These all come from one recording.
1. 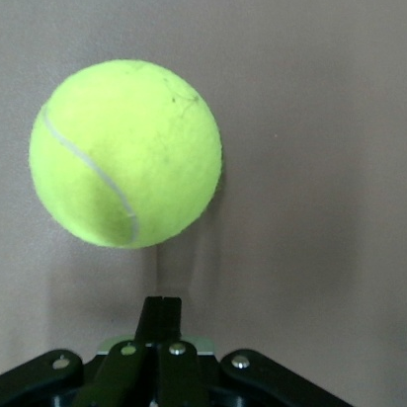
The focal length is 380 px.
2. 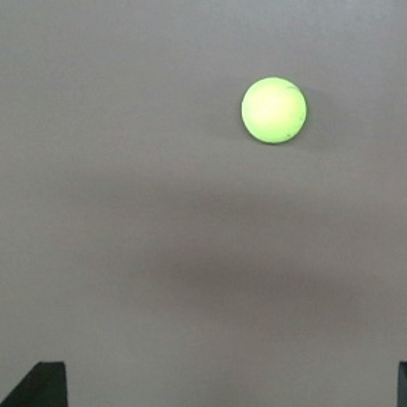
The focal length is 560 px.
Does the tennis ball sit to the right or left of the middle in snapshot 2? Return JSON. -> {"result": "right"}
